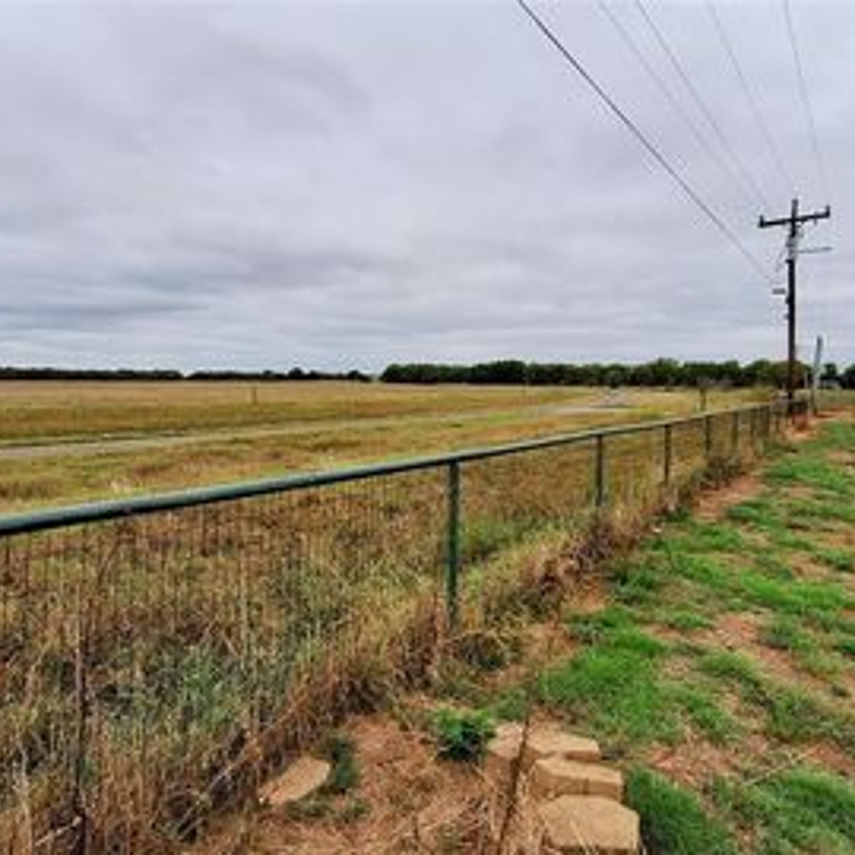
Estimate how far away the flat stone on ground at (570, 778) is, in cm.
280.9
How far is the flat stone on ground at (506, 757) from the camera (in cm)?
311.8
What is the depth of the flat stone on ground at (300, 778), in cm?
300.7
